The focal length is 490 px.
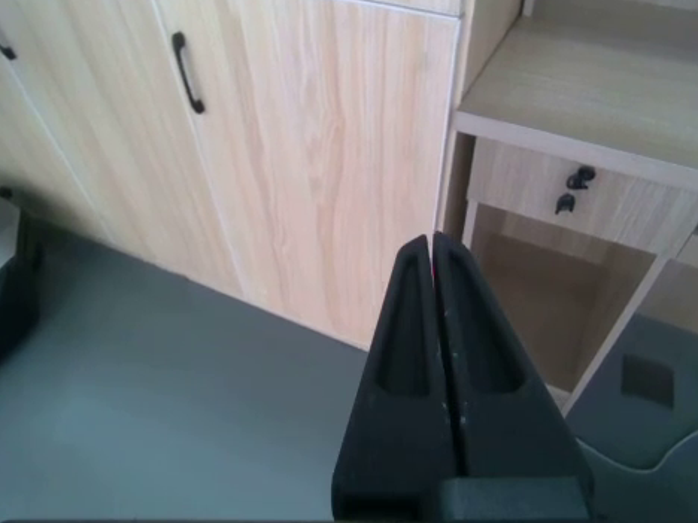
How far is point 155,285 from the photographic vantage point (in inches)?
51.20

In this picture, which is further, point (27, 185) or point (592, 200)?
point (27, 185)

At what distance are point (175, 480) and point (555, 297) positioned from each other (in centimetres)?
91.9

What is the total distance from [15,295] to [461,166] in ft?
3.467

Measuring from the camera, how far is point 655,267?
0.670 m

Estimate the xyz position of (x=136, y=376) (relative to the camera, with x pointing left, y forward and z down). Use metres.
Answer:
(0.486, 1.137, 0.265)

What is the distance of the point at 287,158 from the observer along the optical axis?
2.582 ft

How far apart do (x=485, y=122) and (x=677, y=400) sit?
2.904 ft

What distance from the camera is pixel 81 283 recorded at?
1317 millimetres

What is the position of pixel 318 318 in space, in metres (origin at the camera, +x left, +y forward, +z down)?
(0.066, 1.088, 0.128)

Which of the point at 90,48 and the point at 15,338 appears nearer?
the point at 90,48

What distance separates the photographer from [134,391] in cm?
111.3

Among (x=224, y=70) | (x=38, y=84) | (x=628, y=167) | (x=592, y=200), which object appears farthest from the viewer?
(x=38, y=84)

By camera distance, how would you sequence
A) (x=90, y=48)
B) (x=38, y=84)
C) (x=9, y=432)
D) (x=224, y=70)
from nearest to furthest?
1. (x=224, y=70)
2. (x=90, y=48)
3. (x=38, y=84)
4. (x=9, y=432)

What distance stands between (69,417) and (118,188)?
0.511 m

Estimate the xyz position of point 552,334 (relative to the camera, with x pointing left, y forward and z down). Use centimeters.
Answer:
(-45.8, 105.3, 16.4)

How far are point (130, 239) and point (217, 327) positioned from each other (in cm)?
30.2

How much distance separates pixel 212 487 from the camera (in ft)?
3.181

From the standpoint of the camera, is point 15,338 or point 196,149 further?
point 15,338

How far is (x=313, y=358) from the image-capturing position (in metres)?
1.144

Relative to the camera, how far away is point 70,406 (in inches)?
43.28

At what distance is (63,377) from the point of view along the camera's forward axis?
114.6cm

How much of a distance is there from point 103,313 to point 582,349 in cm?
114.1
